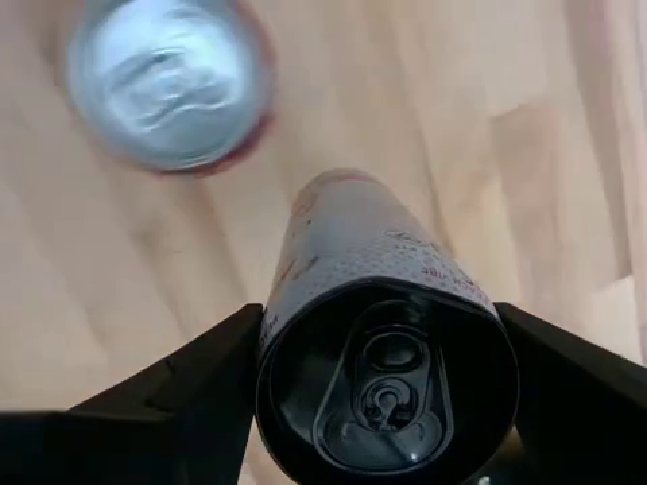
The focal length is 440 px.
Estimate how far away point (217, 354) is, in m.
0.076
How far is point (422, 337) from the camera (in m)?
0.085
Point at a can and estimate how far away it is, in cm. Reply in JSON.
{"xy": [166, 59], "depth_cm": 23.3}
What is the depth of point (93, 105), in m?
0.232
